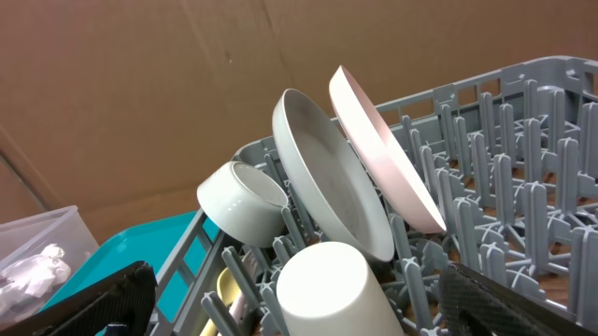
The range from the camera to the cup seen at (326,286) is 165 mm.
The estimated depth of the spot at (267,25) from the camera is 542 mm.
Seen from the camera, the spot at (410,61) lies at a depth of 527 mm.
